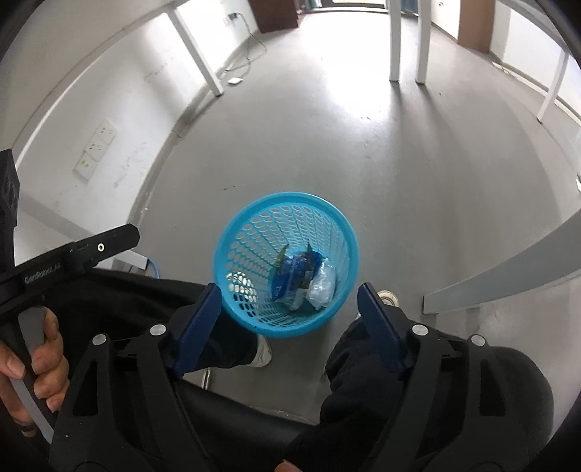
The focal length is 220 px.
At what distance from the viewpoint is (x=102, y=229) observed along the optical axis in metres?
0.672

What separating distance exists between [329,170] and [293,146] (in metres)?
0.189

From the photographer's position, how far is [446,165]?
636 millimetres

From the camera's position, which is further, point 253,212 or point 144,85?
point 144,85

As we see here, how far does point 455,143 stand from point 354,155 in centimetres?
44.9

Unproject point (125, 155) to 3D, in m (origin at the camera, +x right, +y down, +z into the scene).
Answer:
(-0.711, -0.326, 0.742)

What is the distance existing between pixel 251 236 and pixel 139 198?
0.721 m

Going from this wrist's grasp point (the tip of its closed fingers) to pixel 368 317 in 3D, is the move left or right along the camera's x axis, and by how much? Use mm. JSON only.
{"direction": "right", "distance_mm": 39}

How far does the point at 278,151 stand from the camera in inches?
32.30

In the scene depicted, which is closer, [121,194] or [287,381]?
[287,381]

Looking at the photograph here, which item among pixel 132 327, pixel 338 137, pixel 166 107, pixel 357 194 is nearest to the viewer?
pixel 132 327

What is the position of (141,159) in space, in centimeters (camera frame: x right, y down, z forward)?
(-68.5, -33.1, 83.7)

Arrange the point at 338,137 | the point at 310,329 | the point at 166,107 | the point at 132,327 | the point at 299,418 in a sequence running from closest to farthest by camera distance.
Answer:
the point at 132,327 < the point at 310,329 < the point at 299,418 < the point at 338,137 < the point at 166,107

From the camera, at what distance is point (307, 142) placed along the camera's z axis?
2.647 feet

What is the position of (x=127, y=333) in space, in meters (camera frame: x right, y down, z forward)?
(-0.169, 0.108, 0.170)

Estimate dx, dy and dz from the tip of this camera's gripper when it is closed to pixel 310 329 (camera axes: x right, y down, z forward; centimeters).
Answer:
(3.2, 12.0, 20.0)

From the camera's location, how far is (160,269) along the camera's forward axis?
2.406 ft

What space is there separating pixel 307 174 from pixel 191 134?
0.718 metres

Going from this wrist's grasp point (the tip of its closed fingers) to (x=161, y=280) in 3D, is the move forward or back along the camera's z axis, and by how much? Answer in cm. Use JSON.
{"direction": "forward", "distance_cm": 16.1}

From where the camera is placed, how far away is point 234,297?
0.406m

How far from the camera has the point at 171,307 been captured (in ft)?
0.865

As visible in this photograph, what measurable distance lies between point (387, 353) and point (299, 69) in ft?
4.660

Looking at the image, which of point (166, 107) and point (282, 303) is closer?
point (282, 303)

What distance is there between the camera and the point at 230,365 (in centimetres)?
40.5

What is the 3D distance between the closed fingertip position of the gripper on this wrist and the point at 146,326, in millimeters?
185

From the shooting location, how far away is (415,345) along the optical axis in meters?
0.068

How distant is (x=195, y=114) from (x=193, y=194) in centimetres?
62.9
